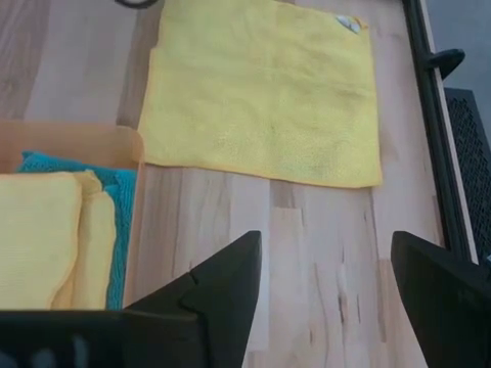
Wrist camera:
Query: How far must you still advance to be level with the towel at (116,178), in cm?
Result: 20.2
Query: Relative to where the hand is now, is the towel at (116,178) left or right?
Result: left
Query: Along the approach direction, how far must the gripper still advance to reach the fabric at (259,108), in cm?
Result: 33.2
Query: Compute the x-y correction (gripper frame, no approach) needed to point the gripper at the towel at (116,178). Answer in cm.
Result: left by 18.3, down by 4.9
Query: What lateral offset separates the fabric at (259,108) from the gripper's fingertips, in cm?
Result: left by 5.8
